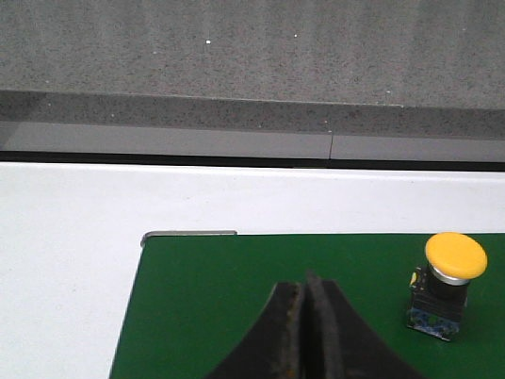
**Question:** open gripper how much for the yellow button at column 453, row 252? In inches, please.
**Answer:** ~1.5 inches.

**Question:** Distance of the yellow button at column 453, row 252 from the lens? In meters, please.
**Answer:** ~0.300 meters.

